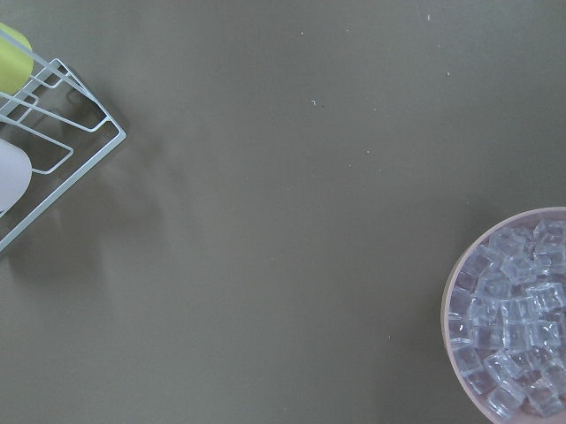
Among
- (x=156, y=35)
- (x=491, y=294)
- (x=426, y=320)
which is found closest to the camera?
(x=491, y=294)

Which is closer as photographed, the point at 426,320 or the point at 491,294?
the point at 491,294

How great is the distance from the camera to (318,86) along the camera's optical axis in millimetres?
475

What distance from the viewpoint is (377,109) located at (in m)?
0.466

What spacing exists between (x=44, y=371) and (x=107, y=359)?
7.5 centimetres

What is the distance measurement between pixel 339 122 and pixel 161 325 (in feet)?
0.997

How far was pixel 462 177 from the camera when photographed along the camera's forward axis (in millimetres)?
450

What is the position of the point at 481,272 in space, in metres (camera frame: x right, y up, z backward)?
(0.180, -0.053, -0.373)

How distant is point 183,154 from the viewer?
1.571ft

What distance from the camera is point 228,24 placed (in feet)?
1.616

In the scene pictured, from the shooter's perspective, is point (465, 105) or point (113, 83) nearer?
point (465, 105)

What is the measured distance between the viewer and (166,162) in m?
0.479

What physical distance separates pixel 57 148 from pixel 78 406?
0.298 meters

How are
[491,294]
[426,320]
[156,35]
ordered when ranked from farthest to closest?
1. [156,35]
2. [426,320]
3. [491,294]

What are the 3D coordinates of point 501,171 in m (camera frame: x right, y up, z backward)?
(0.238, 0.046, -0.447)

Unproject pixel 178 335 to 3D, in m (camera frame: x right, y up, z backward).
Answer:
(-0.117, -0.134, -0.456)

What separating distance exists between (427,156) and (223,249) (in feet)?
0.819

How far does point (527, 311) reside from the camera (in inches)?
14.62

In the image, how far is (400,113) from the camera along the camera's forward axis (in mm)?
463

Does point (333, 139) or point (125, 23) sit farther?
point (125, 23)

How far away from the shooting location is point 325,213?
45.8 cm

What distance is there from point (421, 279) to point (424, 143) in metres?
0.150

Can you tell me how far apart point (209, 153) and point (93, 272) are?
0.627 feet
